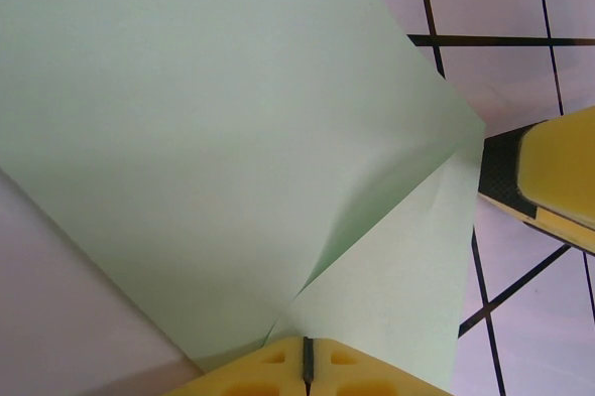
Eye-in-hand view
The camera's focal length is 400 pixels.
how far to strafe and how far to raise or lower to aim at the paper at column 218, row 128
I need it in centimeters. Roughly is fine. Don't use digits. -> left by two centimetres and up by five centimetres
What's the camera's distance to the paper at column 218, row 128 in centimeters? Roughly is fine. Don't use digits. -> nine centimetres
